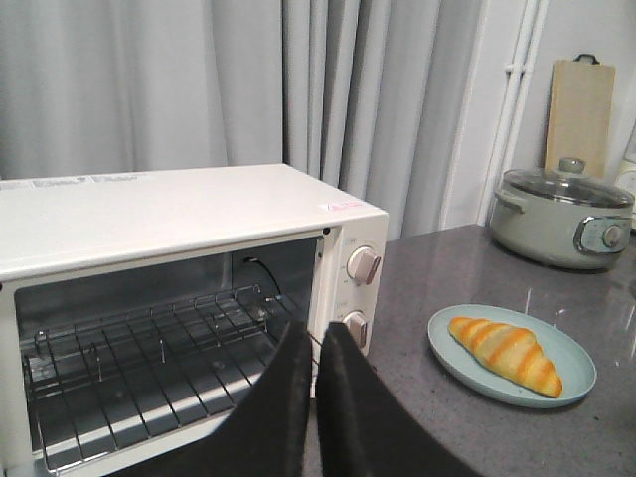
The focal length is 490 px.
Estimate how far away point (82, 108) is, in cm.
59.6
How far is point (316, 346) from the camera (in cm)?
9.8
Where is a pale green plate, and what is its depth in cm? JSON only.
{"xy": [572, 363], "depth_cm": 62.2}
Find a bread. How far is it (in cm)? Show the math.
Location: (509, 350)
Edges: (451, 321), (556, 373)
Span in pixels = sqrt((556 - 451)^2 + (373 - 321)^2) = 117 px
True span ≈ 13.9 cm
Depth = focal length * true span / span in pixels = 490 * 13.9 / 117 = 58.2 cm
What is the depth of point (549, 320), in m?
0.734
